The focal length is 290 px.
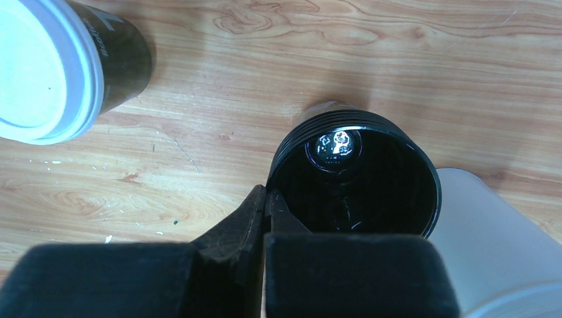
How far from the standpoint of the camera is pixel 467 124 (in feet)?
0.82

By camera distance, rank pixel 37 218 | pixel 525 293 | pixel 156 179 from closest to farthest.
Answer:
pixel 525 293, pixel 156 179, pixel 37 218

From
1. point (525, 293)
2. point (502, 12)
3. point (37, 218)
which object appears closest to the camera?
point (525, 293)

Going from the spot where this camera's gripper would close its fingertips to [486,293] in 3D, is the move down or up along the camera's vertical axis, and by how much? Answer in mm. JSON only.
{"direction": "down", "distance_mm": 60}

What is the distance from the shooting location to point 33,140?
0.524 feet

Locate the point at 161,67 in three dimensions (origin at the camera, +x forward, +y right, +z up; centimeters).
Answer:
(24.1, -9.9, 7.7)

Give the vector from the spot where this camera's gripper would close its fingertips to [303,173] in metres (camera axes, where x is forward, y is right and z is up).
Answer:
(0.050, 0.023, 0.006)

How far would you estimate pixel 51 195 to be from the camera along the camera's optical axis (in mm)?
302

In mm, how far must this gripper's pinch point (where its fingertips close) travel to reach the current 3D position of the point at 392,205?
78

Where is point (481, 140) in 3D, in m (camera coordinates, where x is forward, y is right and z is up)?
(0.255, 0.184, 0.016)

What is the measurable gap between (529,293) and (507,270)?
16mm

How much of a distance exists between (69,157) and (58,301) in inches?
12.31

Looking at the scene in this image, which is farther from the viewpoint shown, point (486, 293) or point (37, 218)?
point (37, 218)

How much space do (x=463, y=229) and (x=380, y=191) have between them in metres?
0.08

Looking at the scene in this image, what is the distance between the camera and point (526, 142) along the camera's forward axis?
0.834 ft

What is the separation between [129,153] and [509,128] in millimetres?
353

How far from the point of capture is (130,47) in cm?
19.2

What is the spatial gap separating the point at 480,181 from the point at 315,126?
0.677 feet

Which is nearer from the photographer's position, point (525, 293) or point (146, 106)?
point (525, 293)

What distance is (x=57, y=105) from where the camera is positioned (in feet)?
0.49

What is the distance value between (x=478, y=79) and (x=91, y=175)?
371 millimetres

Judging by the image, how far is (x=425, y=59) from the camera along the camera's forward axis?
0.23 metres

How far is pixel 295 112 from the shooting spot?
25.3cm

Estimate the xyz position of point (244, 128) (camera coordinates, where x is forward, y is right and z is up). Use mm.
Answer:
(261, -30, 26)

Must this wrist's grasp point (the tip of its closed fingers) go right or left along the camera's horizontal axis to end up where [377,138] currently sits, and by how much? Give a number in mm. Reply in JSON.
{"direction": "right", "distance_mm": 69}

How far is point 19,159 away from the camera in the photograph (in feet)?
0.93

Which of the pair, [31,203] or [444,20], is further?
[31,203]
